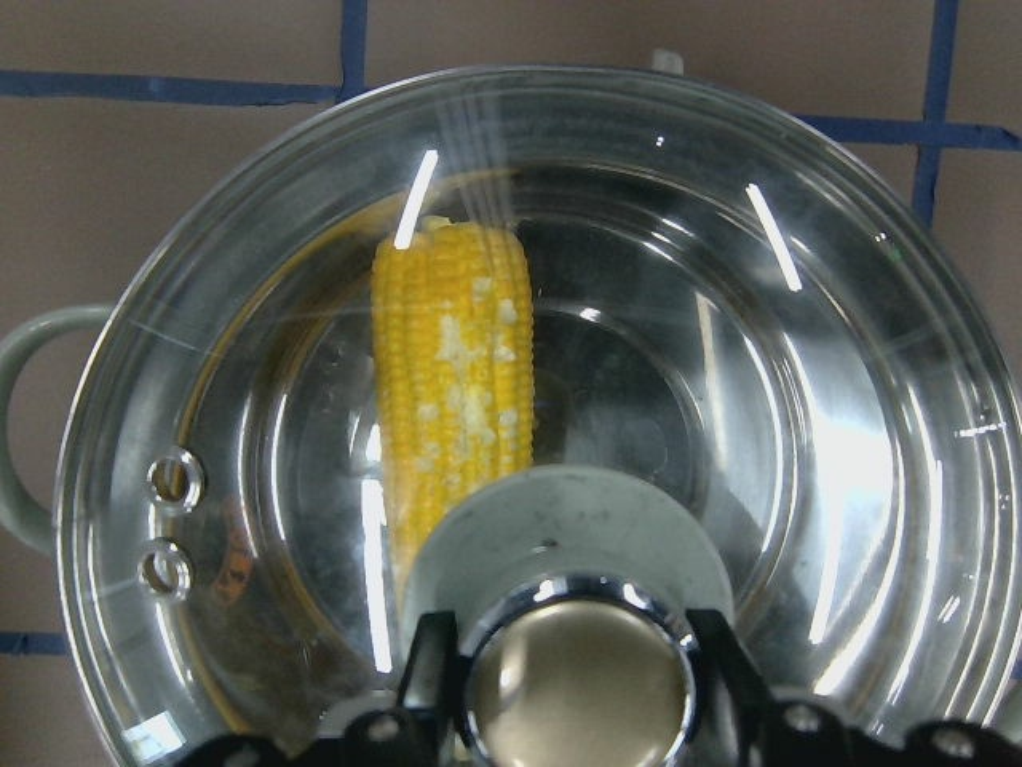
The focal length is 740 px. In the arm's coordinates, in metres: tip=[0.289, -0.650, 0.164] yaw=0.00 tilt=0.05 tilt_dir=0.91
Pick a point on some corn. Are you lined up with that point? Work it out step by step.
Corn: pixel (452, 296)
Going straight down, the gripper lands at: (568, 651)
Gap right in the picture ≈ -0.025 m
Gap up in the picture ≈ 0.080 m
Picture right, in the arm's axes = (cos(yaw), sin(yaw)) = (cos(0.00), sin(0.00)) = (1.000, 0.000)
Picture up, in the arm's axes = (-sin(yaw), cos(yaw)) = (0.000, 1.000)
Move = gap right × picture right + gap up × picture up = -0.025 × (1.000, 0.000) + 0.080 × (0.000, 1.000) = (-0.025, 0.080) m
Goal = tip + move = (0.289, -0.650) + (-0.025, 0.080) = (0.264, -0.570) m
Length of the move = √((-0.025)² + 0.080²) = 0.084 m
Lined up (within 0.02 m)? 0.084 ≥ 0.02, so no
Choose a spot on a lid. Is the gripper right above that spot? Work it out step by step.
Lid: pixel (760, 344)
Going straight down, the gripper lands at: (568, 651)
Gap right in the picture ≈ 0.078 m
Gap up in the picture ≈ 0.063 m
Picture right, in the arm's axes = (cos(yaw), sin(yaw)) = (cos(0.00), sin(0.00)) = (1.000, 0.000)
Picture up, in the arm's axes = (-sin(yaw), cos(yaw)) = (0.000, 1.000)
Move = gap right × picture right + gap up × picture up = 0.078 × (1.000, 0.000) + 0.063 × (0.000, 1.000) = (0.078, 0.063) m
Goal = tip + move = (0.289, -0.650) + (0.078, 0.063) = (0.367, -0.587) m
Length of the move = √(0.078² + 0.063²) = 0.100 m
Lined up (within 0.02 m)? 0.100 ≥ 0.02, so no
